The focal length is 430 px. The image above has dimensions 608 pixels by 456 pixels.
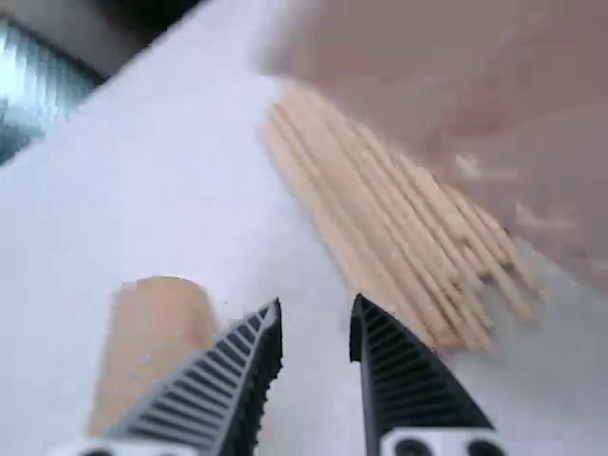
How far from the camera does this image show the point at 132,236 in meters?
0.32

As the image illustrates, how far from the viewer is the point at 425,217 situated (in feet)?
0.66

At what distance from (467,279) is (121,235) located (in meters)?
0.25

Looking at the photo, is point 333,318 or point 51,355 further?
point 51,355

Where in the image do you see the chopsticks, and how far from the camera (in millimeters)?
(399,242), 202 millimeters

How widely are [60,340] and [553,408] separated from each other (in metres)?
0.32

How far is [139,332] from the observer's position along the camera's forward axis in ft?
0.61

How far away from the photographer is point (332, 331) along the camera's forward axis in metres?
0.21

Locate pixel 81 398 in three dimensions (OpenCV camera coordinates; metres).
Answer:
(-0.147, 0.111, 0.283)

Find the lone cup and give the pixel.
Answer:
(150,332)

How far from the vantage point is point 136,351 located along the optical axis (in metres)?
0.18

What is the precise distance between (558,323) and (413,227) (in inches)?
2.74

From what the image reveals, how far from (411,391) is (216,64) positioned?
30.7 centimetres

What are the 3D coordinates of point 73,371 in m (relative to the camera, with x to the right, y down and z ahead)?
(-0.159, 0.098, 0.296)

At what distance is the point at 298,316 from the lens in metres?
0.22

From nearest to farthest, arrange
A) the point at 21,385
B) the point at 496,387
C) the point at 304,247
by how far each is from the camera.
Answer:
the point at 496,387
the point at 304,247
the point at 21,385

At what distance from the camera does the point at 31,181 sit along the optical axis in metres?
0.43

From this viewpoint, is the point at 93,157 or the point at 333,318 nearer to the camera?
the point at 333,318

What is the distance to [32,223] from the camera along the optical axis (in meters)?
0.40
